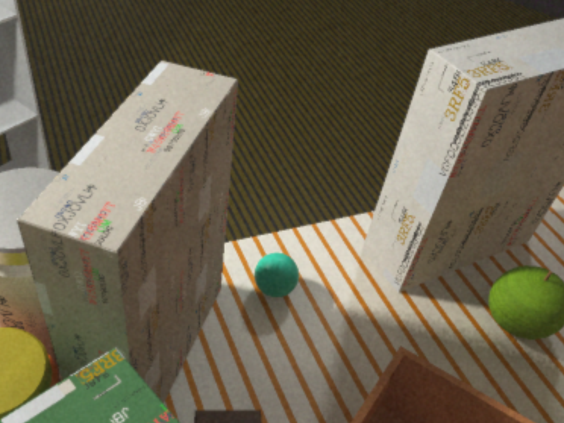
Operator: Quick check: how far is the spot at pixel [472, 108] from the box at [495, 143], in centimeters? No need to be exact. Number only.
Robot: 5
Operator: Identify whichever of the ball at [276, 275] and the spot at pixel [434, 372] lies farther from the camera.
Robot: ball at [276, 275]
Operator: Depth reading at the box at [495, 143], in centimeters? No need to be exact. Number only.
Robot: 46
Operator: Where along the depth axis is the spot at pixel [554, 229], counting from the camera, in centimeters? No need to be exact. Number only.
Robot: 64
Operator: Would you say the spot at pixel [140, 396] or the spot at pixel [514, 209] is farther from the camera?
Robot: spot at pixel [514, 209]
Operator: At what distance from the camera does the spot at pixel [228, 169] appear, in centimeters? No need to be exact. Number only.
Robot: 43
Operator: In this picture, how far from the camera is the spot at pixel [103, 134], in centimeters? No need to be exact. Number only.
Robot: 33
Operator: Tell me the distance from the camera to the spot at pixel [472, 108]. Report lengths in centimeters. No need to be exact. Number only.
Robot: 42
